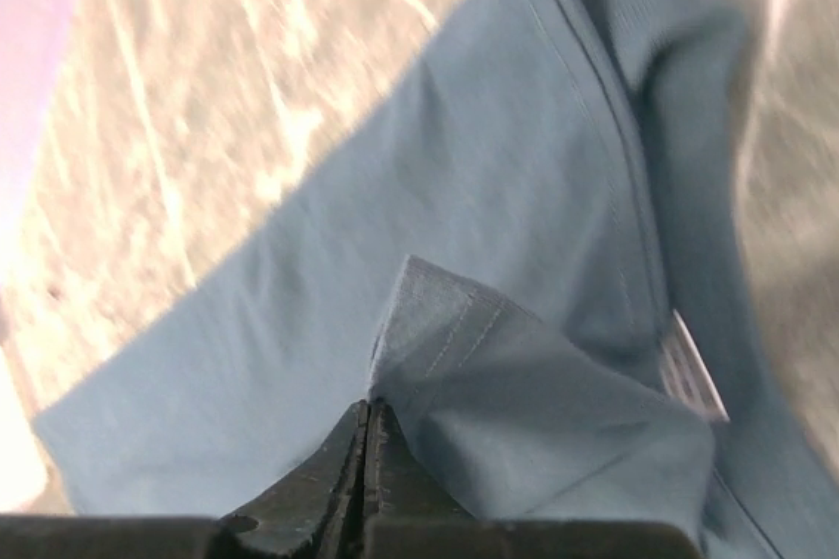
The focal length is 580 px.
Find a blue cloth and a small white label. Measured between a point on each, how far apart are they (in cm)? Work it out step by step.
Blue cloth: at (546, 156), depth ≈ 16.6 cm
Small white label: at (687, 383), depth ≈ 15.3 cm
Offset in the image plane ≈ 7.3 cm
Depth offset = 16.6 - 15.3 = 1.3 cm
Straight-line distance = √(offset in the image plane² + depth offset²) = √(7.3² + 1.3²) = 7.4 cm
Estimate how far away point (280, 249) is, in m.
0.248
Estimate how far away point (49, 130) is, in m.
0.428
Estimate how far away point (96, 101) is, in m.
0.363
